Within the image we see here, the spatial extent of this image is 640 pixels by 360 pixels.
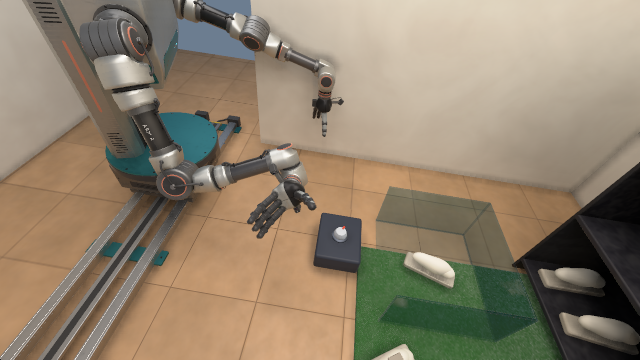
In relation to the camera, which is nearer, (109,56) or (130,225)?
(109,56)

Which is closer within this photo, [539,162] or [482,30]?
[482,30]

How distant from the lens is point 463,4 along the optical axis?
1024 mm

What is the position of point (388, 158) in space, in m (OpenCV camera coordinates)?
(0.395, -0.124, 1.581)

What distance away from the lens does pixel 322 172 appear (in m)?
1.499

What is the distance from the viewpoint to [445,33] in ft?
3.606

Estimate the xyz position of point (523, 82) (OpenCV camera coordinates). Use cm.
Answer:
(88.3, -42.3, 119.1)

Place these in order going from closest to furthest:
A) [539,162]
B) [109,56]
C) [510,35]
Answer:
[109,56], [510,35], [539,162]

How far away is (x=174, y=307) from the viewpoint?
3.135 feet

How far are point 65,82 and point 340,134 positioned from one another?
150.6 cm

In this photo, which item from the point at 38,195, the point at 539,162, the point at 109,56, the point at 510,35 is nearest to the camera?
the point at 109,56

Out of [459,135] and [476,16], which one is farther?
[459,135]

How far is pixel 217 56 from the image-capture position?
93.80 inches

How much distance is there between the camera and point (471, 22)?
3.481 ft

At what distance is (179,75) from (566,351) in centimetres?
260.5

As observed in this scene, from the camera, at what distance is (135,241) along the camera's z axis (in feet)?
3.558

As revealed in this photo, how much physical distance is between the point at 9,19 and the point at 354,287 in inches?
73.14

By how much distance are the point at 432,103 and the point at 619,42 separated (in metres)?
0.677

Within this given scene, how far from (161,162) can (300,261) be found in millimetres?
639

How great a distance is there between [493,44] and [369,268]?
1.032 meters

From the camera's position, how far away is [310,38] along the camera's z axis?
3.869ft

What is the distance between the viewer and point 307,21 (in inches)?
44.66

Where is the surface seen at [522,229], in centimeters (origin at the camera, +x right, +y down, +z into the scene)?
(99.9, 24.4, 135.5)
